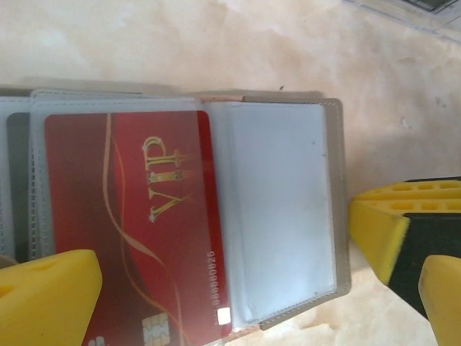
Input: what length is the sleeve
Roughly is fine.
Output: My estimate is 11 cm.
Input: Of the two, the red VIP credit card and the sleeve, which is closest to the camera?
Output: the red VIP credit card
